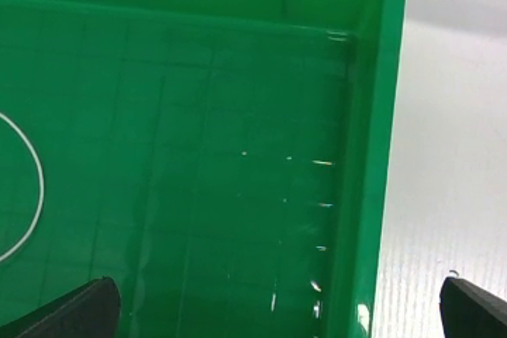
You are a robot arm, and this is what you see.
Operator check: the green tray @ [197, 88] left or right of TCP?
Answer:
Left
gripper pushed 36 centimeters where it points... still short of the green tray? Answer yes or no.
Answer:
No
